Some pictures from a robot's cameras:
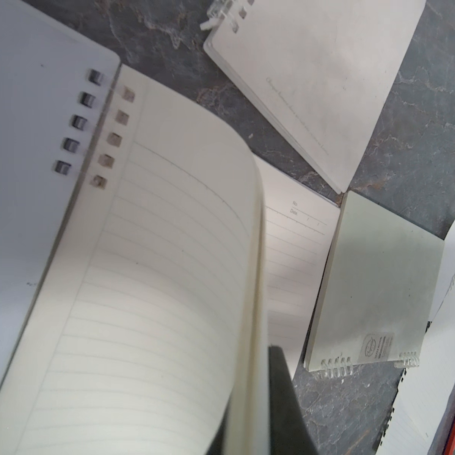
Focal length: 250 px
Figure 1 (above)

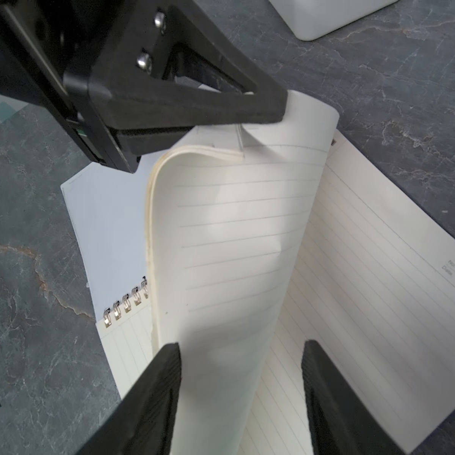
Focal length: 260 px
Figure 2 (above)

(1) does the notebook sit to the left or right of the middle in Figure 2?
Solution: Right
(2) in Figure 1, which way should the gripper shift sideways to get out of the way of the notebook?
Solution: Left
